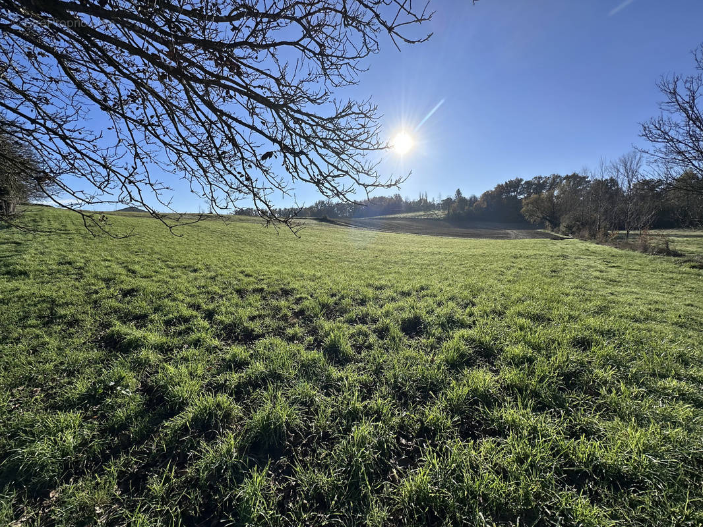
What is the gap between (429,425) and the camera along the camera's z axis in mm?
2486

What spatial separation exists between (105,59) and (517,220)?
3083 inches

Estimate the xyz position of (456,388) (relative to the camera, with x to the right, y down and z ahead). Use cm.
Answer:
(124, 147, 287)

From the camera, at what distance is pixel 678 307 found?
5.27m

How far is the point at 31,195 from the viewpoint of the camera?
164 inches

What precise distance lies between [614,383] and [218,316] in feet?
20.1

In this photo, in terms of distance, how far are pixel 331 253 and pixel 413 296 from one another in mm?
7896

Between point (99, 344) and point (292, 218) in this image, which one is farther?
point (99, 344)

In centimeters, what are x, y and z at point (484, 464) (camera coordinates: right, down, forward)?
(111, 168, 205)

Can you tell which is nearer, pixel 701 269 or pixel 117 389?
pixel 117 389

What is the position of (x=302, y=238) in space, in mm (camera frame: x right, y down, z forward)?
(-4040, -2088, 20094)

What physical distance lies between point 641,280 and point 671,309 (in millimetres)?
3526

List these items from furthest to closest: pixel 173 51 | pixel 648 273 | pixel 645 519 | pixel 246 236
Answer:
1. pixel 246 236
2. pixel 648 273
3. pixel 173 51
4. pixel 645 519

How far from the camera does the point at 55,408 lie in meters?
2.64

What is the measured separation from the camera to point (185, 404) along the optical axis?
9.15ft

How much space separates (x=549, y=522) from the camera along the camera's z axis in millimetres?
1688

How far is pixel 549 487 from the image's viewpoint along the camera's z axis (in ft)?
6.11

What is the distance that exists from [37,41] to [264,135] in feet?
7.94

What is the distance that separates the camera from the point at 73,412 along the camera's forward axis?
2.55 meters

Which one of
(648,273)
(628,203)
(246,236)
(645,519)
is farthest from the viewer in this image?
(628,203)

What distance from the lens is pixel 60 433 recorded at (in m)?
2.29

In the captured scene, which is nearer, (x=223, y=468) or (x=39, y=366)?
(x=223, y=468)

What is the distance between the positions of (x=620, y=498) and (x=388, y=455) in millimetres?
1670
